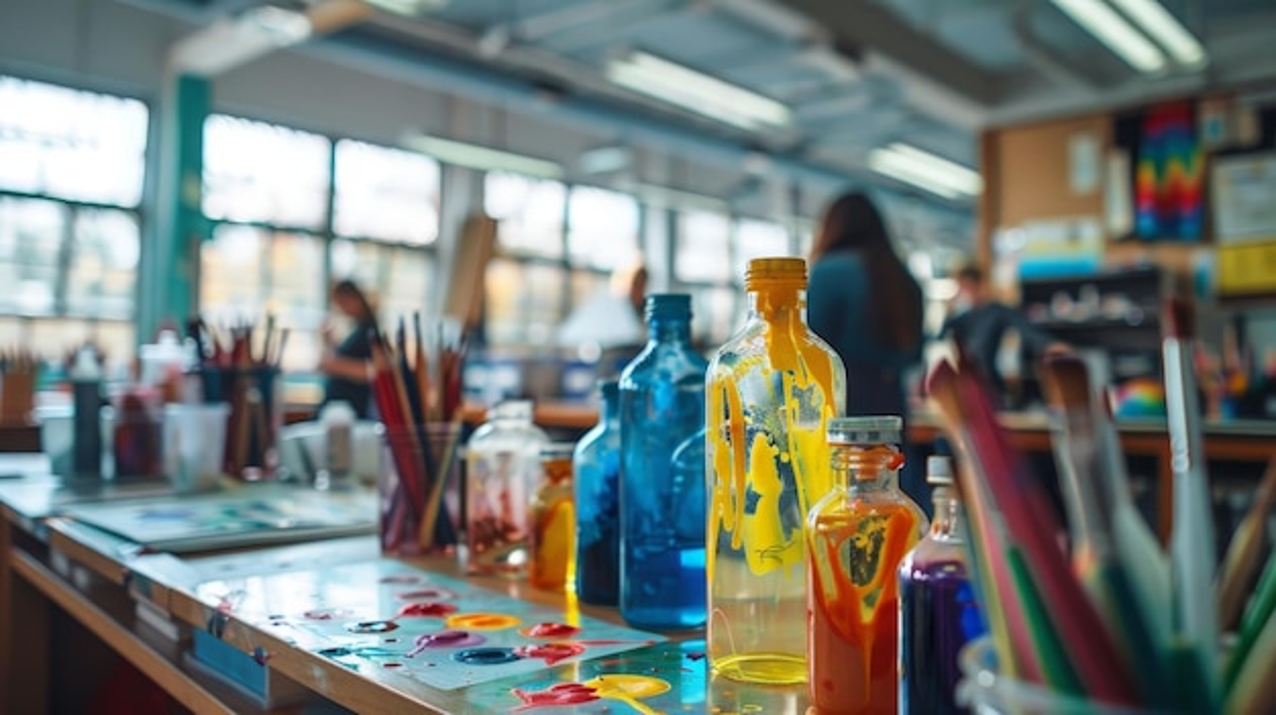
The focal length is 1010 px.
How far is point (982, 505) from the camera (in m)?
0.40
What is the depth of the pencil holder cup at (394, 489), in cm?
121.2
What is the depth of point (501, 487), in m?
1.12
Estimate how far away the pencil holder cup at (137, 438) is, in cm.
192.5
